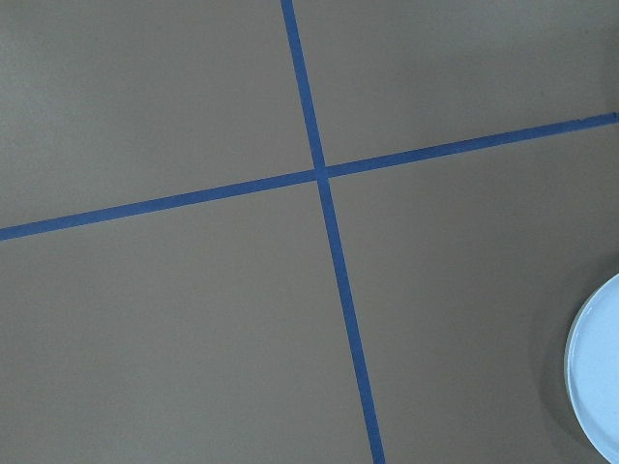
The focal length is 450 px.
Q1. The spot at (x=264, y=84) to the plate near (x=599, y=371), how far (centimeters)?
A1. 37.6 cm

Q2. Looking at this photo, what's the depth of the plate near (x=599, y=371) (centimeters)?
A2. 37.7 cm

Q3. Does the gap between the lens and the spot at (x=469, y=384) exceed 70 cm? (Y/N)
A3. N

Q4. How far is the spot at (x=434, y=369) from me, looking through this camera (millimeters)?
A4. 380 mm

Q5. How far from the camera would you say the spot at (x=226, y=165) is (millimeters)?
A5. 386 mm

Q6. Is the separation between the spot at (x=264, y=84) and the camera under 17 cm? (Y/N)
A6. N

